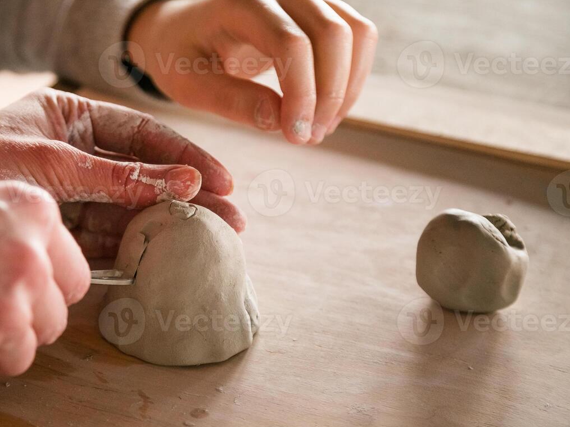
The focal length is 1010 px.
What's the camera depth reading for the small clay ball? (in cm) Reply in plain English. Answer: Seen from the camera, the small clay ball lies at a depth of 45.5 cm.
What distance separates the metal loop clay tool from the camera? (in cm) Reply in plain English. Answer: The distance between the lens and the metal loop clay tool is 44.4 cm.
Check whether the width of the small clay ball is under 2 cm. Answer: no
